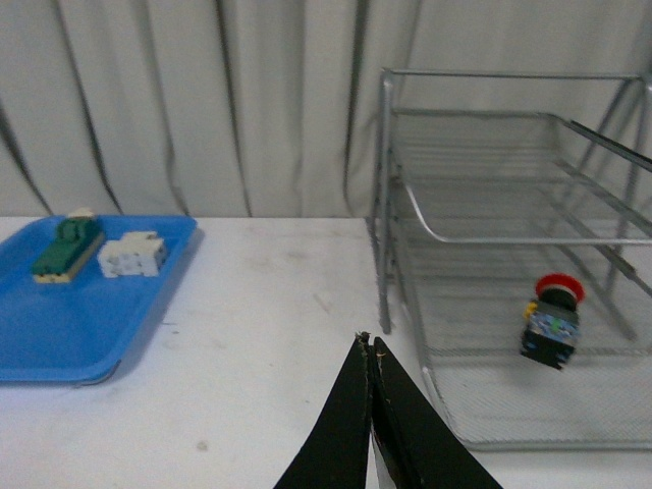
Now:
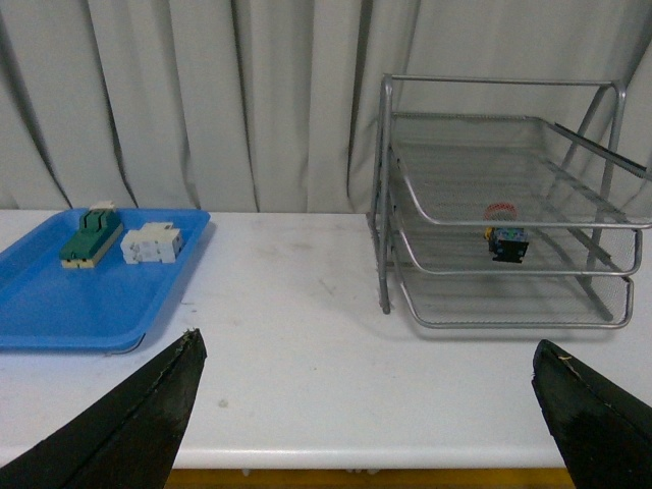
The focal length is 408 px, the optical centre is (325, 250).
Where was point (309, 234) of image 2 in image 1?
[303, 242]
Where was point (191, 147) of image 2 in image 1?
[175, 149]
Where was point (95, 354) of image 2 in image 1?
[63, 384]
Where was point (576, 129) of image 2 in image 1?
[595, 128]
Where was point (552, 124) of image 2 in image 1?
[568, 122]
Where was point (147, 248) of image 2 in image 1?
[126, 260]
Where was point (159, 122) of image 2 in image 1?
[140, 123]
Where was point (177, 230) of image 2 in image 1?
[160, 240]
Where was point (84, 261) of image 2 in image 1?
[58, 275]
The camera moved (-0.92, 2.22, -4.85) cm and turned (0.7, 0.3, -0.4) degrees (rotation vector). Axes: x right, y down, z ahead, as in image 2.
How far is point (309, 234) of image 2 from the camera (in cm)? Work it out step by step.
Match in image 1: (303, 242)
Lens distortion: small
Corrected for the turn = (303, 242) rotated by (-0.7, -0.3, 0.4) degrees = (301, 247)
Parallax in y = 247 − 234 = 13 px
Pixels from centre = 247 − 250 = -3 px
Depth = (focal length × move down − pixels from centre × move ahead) ÷ parallax = (408 × 2.22 − (-3) × (-4.85)) ÷ 13 = (905.76 − 14.55) ÷ 13 = 891.21 ÷ 13 = 68.6 cm
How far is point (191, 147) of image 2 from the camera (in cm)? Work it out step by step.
Match in image 1: (175, 149)
Lens distortion: small
Corrected for the turn = (175, 149) rotated by (-0.7, -0.3, 0.4) degrees = (174, 153)
Parallax in x = 174 − 191 = -17 px
Pixels from centre = 174 − 325 = -151 px
Depth = (focal length × move right − pixels from centre × move ahead) ÷ parallax = (408 × (-0.92) − (-151) × (-4.85)) ÷ (-17) = (-375.36 − 732.35) ÷ (-17) = -1107.71 ÷ (-17) = 65.2 cm
